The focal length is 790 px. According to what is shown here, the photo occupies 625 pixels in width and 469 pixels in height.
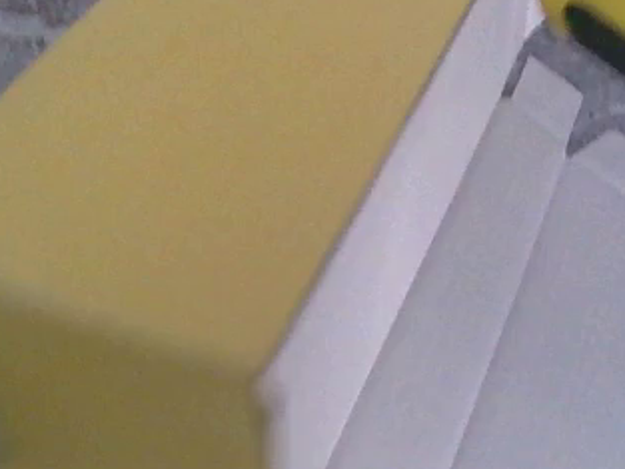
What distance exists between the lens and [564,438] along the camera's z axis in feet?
0.682

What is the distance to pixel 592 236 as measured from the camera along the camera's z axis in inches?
9.81

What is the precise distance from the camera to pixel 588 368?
0.733ft

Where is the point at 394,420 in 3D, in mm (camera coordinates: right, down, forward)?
(20, 46, 190)

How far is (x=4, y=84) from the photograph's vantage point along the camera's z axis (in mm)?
191

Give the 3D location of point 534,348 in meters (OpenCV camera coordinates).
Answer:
(0.063, 0.032, 0.218)

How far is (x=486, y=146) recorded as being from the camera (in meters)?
0.248

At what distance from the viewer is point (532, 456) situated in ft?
0.661

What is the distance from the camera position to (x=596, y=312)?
0.235 m

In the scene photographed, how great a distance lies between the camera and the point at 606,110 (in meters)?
0.283

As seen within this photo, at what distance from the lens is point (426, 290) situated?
0.212 m
